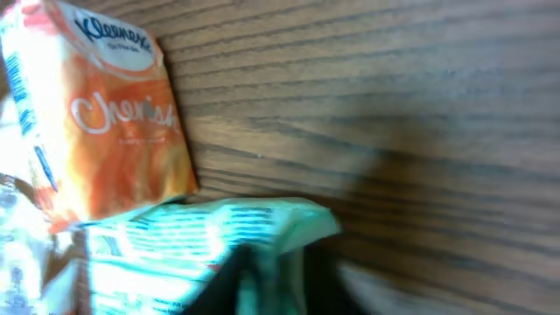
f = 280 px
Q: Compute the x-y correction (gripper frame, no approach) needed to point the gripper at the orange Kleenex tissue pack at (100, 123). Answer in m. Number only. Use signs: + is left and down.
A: [0.058, -0.042]
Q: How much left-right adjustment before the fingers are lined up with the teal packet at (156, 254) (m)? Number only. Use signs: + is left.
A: 0.053
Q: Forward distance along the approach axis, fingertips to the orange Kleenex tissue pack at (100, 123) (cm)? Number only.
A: 1.6
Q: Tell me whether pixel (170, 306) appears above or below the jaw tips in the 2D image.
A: below
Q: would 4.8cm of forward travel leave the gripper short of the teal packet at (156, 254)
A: no
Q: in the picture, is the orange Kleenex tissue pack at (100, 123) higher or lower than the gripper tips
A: higher
